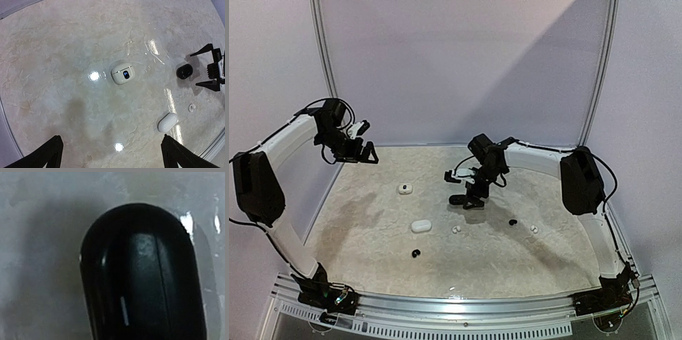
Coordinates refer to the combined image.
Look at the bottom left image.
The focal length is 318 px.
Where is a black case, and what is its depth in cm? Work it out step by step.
Pixel: (144, 293)
Edges: (87, 307), (201, 287)
Apparent size = √((201 - 87)² + (307 - 287)²) = 116 px
True size ≈ 3.9 cm
Depth = focal length × true size / apparent size = 318 × 3.9 / 116 = 10.7 cm
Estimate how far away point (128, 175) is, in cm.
12.3
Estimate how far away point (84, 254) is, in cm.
10.2
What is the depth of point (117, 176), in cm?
12.3
